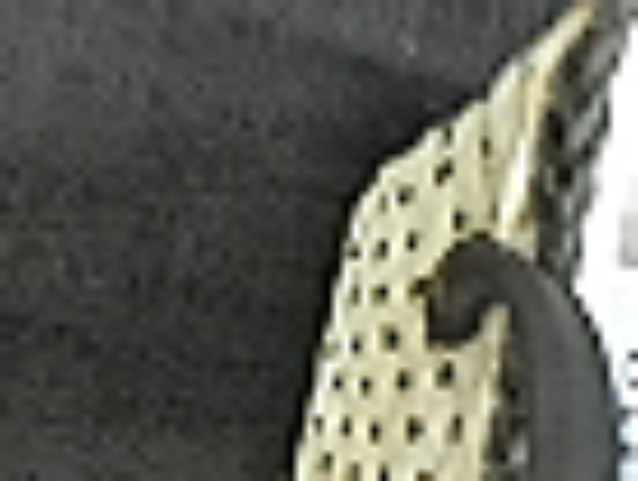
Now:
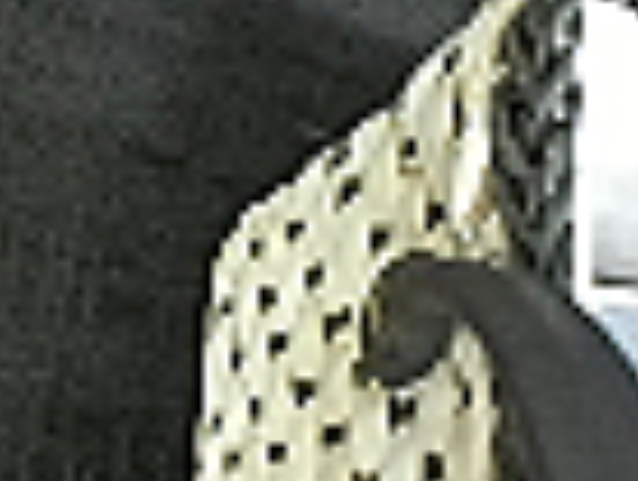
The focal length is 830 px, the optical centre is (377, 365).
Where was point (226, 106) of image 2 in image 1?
hidden
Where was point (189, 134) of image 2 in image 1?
hidden
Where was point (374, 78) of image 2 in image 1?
hidden
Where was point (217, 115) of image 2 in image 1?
hidden
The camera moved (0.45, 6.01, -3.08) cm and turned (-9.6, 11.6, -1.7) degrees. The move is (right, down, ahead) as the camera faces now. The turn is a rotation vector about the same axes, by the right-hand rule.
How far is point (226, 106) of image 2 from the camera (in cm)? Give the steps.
Same point in image 1: hidden, so can't triangulate
Depth by eye ≈ 36.6 cm
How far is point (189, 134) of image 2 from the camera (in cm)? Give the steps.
Same point in image 1: hidden, so can't triangulate
Depth by eye ≈ 35.9 cm
